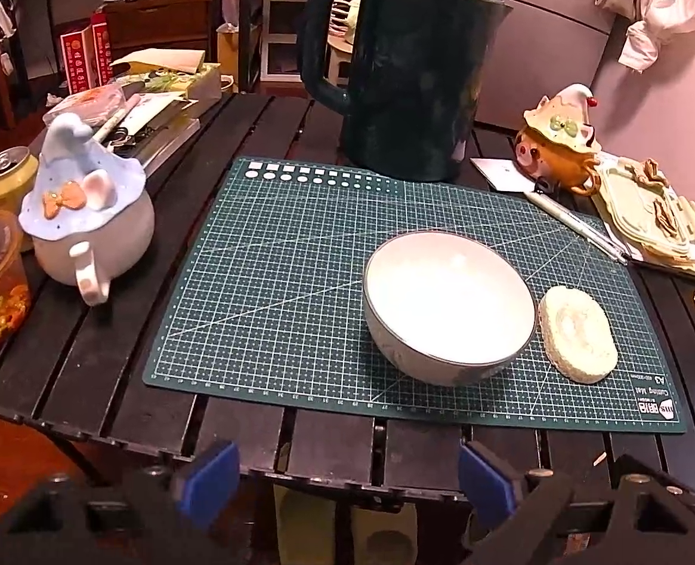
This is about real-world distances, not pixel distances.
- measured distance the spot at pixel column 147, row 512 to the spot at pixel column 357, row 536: 0.65 m
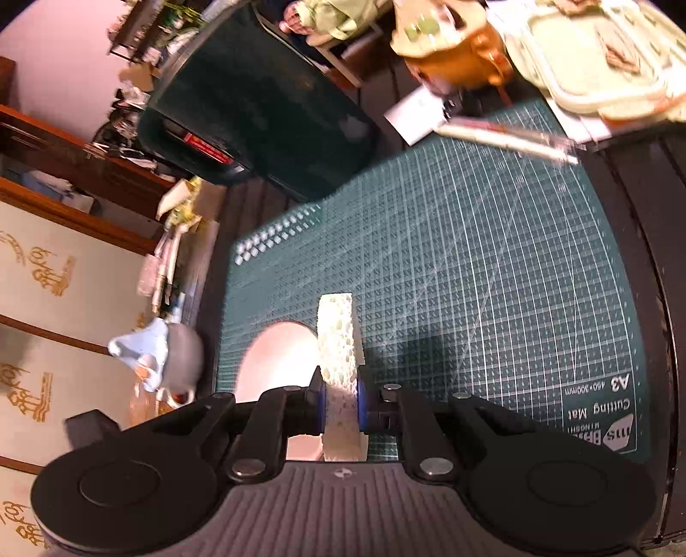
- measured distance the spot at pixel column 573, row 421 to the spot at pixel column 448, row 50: 0.30 m
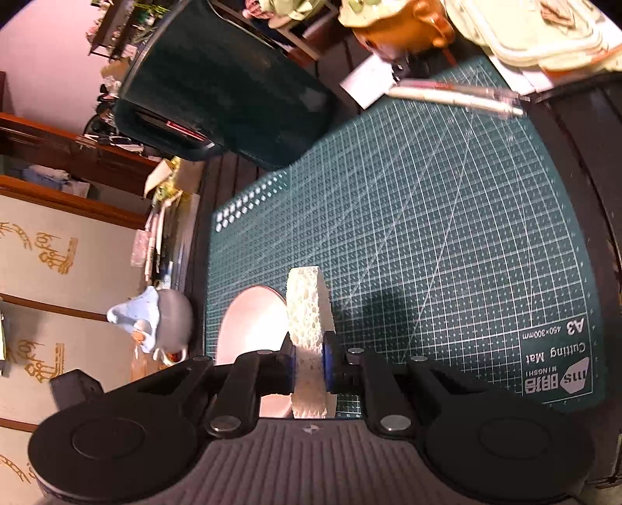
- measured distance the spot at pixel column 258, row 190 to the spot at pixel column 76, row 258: 1.65 m
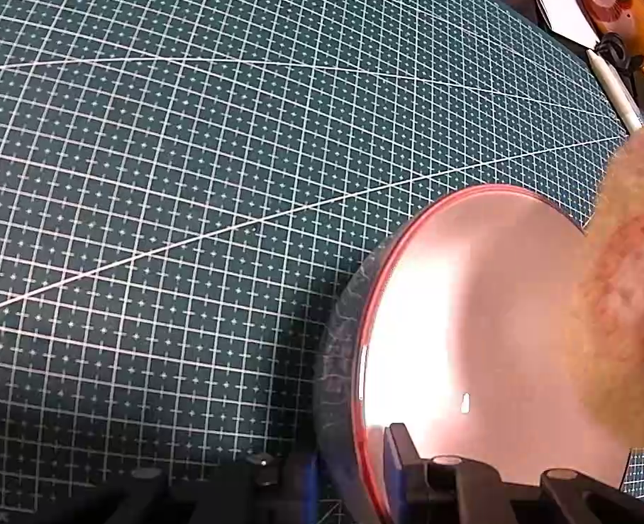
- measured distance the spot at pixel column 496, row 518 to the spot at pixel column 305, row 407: 0.10 m
